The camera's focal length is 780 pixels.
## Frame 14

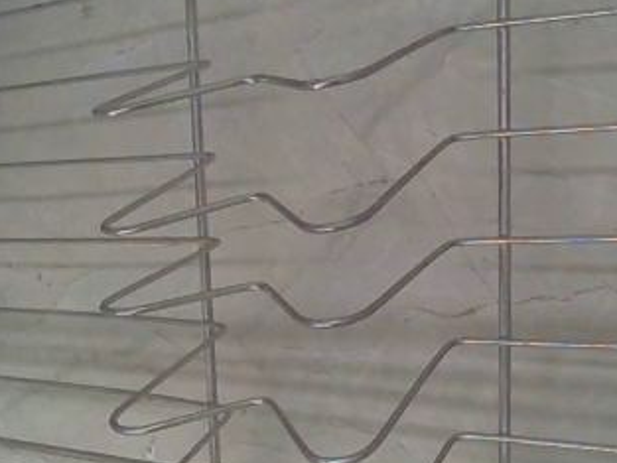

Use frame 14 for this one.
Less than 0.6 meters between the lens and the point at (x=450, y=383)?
yes
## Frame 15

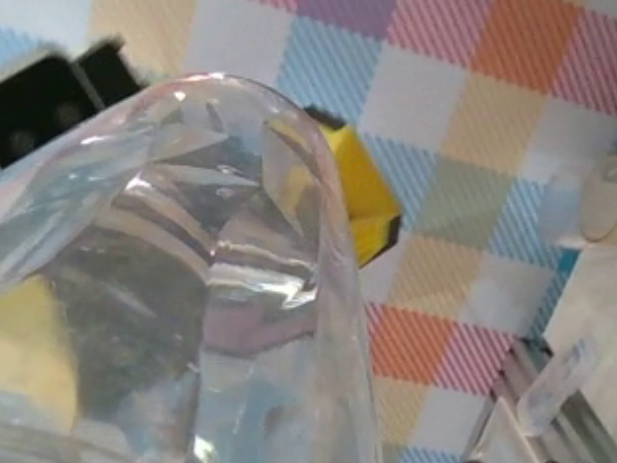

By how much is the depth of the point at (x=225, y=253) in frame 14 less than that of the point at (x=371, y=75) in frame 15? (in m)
0.445 meters
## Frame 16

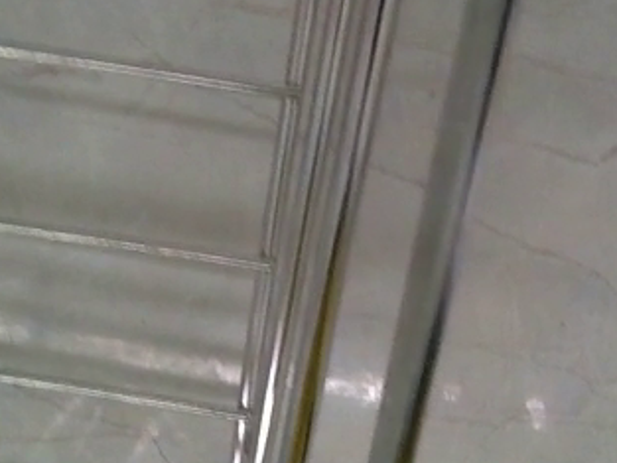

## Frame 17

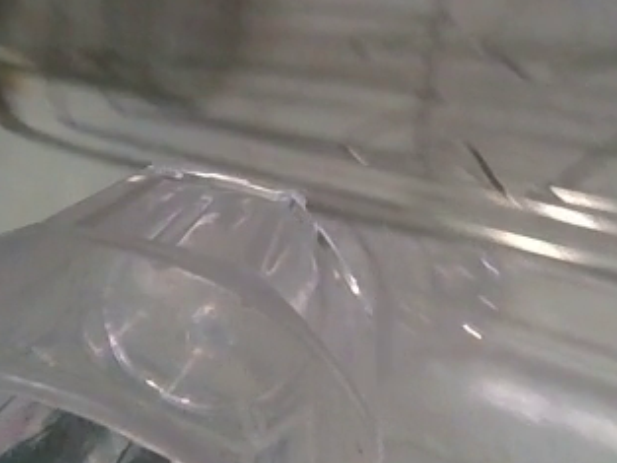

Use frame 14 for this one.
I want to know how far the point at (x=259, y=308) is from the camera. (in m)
0.301 meters
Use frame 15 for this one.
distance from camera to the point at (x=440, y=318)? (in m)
0.847 meters
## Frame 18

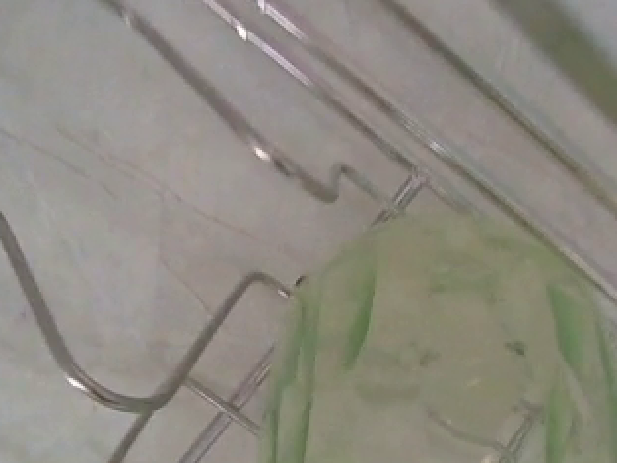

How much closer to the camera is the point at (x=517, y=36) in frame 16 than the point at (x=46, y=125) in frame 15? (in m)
0.130 meters
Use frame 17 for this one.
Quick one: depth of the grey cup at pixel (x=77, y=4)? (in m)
0.351 meters
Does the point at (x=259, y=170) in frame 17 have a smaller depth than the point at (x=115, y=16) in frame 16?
no
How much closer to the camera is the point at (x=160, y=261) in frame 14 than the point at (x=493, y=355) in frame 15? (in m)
0.547 meters
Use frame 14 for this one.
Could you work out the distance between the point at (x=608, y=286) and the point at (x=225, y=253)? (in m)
0.145 meters
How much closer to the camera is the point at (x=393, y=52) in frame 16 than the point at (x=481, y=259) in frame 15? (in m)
0.675 meters
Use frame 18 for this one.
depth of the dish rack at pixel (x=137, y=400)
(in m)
0.203 meters
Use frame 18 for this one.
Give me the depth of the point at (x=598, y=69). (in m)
0.196 meters
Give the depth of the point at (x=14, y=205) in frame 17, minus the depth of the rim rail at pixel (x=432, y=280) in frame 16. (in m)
0.473 meters
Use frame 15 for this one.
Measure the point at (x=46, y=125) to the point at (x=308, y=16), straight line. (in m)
0.487 meters
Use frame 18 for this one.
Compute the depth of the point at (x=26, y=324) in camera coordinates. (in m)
0.200 meters
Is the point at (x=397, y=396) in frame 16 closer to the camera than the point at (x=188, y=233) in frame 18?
yes
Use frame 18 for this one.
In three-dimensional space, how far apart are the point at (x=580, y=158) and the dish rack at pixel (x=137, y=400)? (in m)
0.131 meters
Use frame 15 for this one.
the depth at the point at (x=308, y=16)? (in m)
0.730 meters
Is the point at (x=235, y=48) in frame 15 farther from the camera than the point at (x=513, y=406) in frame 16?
yes
